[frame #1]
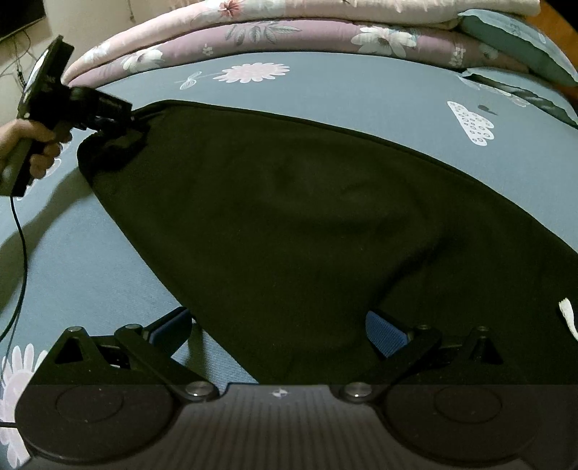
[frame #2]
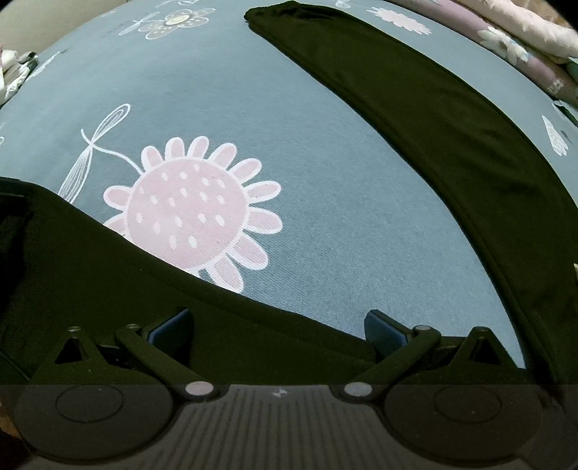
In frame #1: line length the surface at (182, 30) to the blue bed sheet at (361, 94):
68.9 cm
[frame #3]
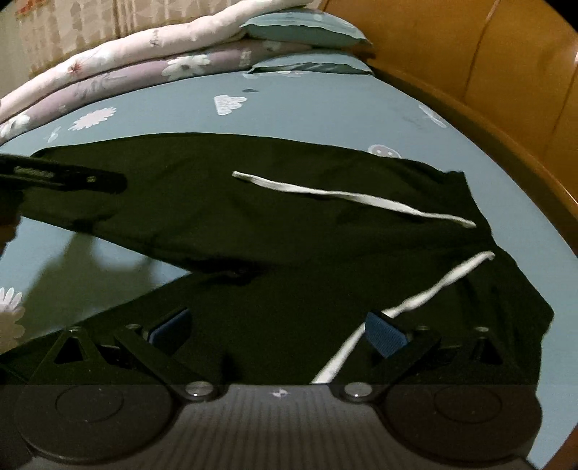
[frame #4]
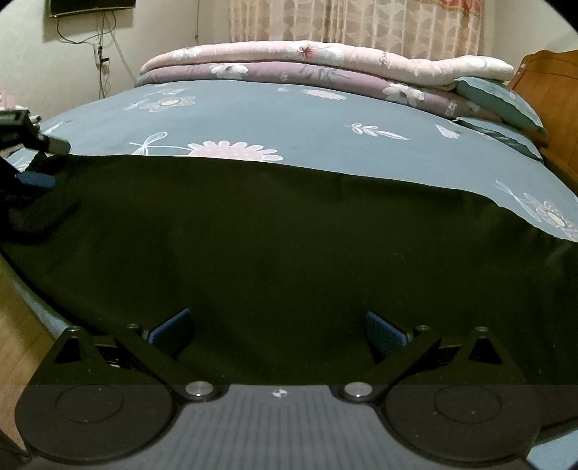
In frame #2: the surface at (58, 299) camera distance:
14.2 cm
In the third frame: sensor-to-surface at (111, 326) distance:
19.2 cm
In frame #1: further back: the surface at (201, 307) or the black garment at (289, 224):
the black garment at (289, 224)
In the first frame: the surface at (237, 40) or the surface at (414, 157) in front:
the surface at (414, 157)
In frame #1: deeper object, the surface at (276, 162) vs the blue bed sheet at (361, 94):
the blue bed sheet at (361, 94)
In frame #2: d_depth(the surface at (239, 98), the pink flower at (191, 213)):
5.1 cm
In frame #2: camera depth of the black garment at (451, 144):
20.3 cm
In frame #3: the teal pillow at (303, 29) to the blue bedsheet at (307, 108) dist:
45.5 cm
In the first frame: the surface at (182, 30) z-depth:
60.5 cm
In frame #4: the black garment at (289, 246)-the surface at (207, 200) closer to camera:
the black garment at (289, 246)
